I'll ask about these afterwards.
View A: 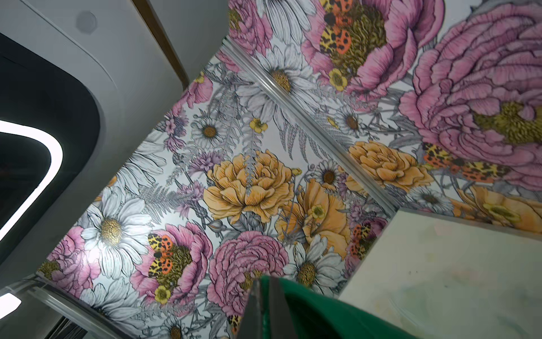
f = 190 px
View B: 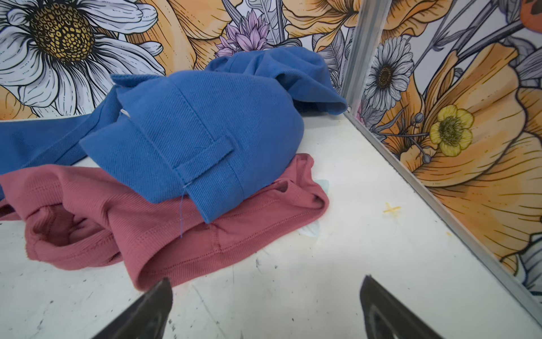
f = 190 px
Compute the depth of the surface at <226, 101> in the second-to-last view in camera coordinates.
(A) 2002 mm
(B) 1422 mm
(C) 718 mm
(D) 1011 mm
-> C
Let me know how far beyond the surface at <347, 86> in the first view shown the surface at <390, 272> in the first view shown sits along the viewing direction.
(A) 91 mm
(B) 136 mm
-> B
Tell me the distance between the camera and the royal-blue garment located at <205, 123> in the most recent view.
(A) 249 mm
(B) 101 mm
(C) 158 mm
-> C
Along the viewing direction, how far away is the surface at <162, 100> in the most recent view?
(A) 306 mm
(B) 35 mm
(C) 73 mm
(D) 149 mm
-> D
